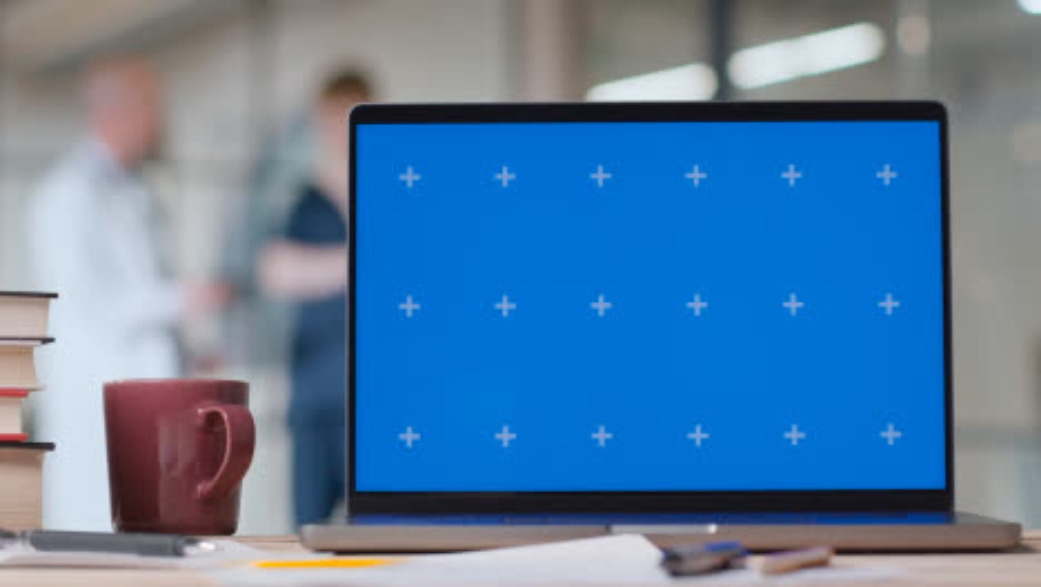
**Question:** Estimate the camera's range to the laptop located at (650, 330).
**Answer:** 1415 millimeters.

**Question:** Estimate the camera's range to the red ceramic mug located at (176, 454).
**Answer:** 1464 millimeters.

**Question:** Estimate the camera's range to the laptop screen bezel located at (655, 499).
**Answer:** 1395 millimeters.

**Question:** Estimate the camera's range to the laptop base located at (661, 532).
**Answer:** 1325 millimeters.

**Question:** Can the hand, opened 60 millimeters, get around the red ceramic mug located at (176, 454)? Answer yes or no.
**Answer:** No

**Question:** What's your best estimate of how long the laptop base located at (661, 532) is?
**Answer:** It comes to about 403 millimeters.

